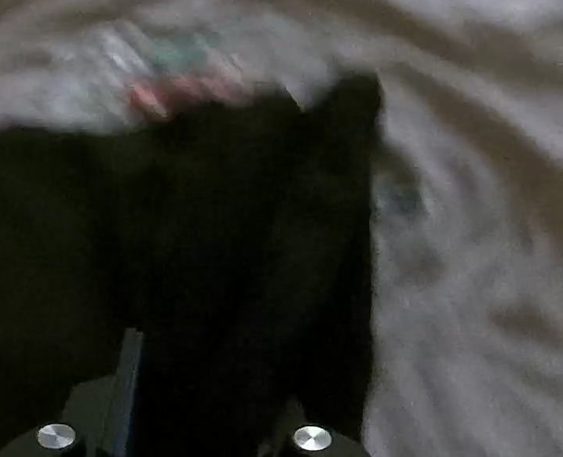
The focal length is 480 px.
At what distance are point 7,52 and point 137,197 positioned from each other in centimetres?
34.7

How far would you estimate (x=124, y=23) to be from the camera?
1.059ft

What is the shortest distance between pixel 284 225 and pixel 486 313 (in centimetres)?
7.2

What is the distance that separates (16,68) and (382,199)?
0.343m

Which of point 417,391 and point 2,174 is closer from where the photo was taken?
point 417,391

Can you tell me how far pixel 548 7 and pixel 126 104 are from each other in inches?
9.11

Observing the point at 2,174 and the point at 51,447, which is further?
the point at 2,174

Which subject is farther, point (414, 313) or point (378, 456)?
point (414, 313)

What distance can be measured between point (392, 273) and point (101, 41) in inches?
11.01

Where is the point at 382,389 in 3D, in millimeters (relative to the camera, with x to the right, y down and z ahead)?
(32, 48, 138)

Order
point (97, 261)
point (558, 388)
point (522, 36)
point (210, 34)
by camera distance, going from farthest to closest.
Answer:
point (210, 34)
point (522, 36)
point (97, 261)
point (558, 388)

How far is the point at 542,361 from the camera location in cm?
12.4

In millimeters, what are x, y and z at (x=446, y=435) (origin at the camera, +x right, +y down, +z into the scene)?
(49, 58, 123)

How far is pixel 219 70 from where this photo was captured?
245mm

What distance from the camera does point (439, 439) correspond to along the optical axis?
0.404 feet

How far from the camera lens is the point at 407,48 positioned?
0.659 feet

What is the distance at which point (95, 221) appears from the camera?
0.517ft

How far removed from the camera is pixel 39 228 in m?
0.162

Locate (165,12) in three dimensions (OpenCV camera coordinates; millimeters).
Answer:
(-76, -152, 305)

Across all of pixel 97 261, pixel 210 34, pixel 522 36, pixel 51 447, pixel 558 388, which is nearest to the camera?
pixel 51 447

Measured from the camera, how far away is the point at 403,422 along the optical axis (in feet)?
0.426

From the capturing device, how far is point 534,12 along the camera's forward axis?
183mm

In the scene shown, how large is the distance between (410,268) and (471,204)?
0.032 m
